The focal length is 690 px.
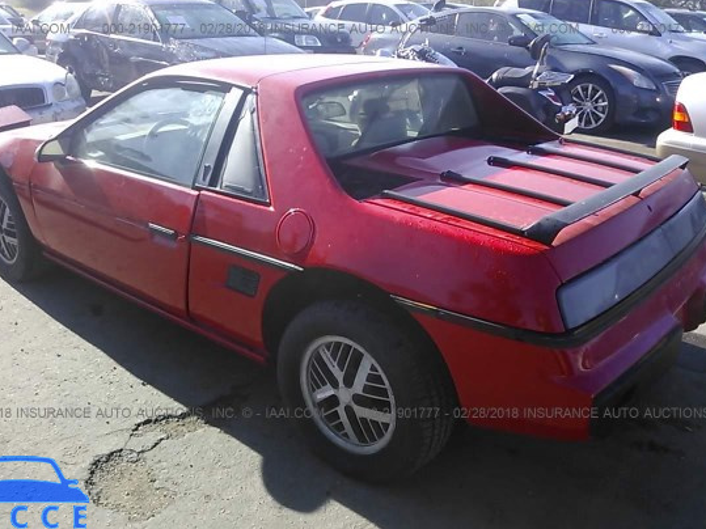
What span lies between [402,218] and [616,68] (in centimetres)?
757

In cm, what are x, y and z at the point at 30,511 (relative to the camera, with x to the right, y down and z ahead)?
(-118, 90, 251)

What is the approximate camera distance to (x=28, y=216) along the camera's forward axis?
3956 mm

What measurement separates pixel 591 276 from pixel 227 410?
5.61ft

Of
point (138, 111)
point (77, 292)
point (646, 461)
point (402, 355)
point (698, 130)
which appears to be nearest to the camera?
point (402, 355)

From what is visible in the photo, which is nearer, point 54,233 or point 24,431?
point 24,431

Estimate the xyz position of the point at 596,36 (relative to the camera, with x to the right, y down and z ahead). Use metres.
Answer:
(3.91, -3.67, 11.03)

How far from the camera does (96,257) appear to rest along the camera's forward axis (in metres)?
3.51

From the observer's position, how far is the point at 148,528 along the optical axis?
242 centimetres

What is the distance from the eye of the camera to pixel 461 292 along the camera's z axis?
86.0 inches

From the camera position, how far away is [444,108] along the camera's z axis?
3.53 m

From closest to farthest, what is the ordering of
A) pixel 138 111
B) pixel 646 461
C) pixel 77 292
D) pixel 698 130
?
pixel 646 461
pixel 138 111
pixel 77 292
pixel 698 130

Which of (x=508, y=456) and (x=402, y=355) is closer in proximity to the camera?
(x=402, y=355)

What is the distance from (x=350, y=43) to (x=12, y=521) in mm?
11679

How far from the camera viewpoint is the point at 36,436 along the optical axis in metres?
2.90

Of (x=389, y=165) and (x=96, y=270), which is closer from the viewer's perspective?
(x=389, y=165)

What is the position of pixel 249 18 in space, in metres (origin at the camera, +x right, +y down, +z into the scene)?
(-1.87, -4.44, 12.36)

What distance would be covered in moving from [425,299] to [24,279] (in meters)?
3.06

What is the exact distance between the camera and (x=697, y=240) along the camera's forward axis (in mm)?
2906

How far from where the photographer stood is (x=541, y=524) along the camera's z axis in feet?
8.00

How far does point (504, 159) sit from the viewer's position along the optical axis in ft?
9.97

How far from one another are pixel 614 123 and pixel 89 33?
7386 mm

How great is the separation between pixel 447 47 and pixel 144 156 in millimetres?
7908
